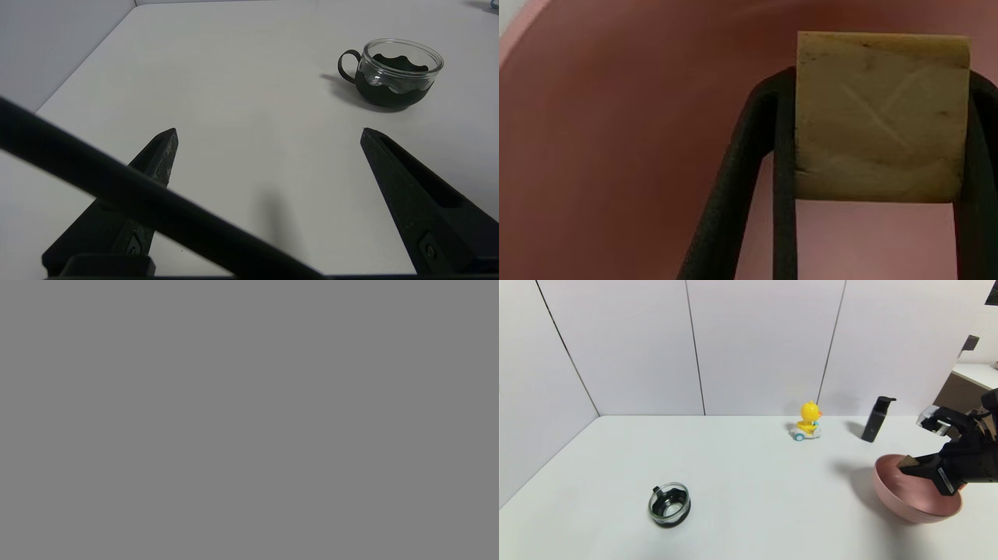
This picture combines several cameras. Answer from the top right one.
The breadth of the small light-tan wooden cube at <881, 120> is about 3 centimeters.
From the viewpoint of this photo, the small light-tan wooden cube at <881, 120> is 11 centimeters away.
